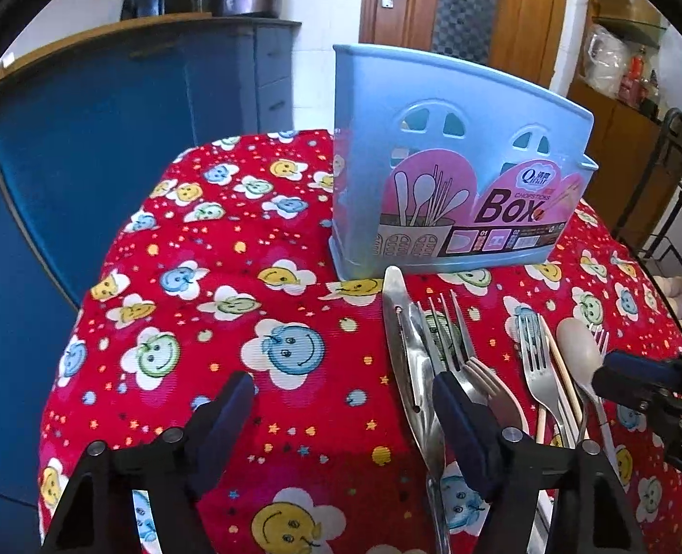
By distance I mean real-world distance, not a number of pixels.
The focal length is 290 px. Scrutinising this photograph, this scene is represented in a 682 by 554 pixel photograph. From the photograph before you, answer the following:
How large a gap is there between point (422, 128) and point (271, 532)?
0.603ft

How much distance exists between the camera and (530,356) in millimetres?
140

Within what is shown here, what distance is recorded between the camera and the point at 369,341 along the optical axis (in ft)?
0.470

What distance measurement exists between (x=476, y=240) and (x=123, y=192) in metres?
0.575

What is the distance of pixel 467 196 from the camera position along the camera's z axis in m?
0.140

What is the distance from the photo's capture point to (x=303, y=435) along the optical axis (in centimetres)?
11.7

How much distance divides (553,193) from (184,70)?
726mm

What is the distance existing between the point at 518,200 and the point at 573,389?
120 millimetres

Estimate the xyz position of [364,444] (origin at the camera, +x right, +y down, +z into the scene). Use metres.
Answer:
(0.010, 0.075, 0.116)

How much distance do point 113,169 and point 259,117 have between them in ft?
2.244

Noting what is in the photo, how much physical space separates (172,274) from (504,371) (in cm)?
22.5

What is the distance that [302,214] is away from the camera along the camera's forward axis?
0.788ft

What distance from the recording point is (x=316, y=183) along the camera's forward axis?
28.2cm

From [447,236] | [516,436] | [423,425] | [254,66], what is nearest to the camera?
[516,436]

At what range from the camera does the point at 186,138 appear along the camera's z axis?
1.903 ft

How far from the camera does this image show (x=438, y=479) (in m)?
0.102

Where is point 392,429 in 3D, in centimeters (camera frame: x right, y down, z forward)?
(2.4, 7.0, 12.1)

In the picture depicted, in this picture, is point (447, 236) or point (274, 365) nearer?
point (274, 365)

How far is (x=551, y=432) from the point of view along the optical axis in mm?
113

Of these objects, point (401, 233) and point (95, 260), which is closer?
point (401, 233)

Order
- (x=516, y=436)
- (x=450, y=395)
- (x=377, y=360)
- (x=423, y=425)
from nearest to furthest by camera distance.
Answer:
(x=516, y=436), (x=450, y=395), (x=423, y=425), (x=377, y=360)

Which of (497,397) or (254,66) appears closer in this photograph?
(497,397)

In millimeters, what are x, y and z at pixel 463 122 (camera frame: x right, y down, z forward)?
(54, -71, 111)
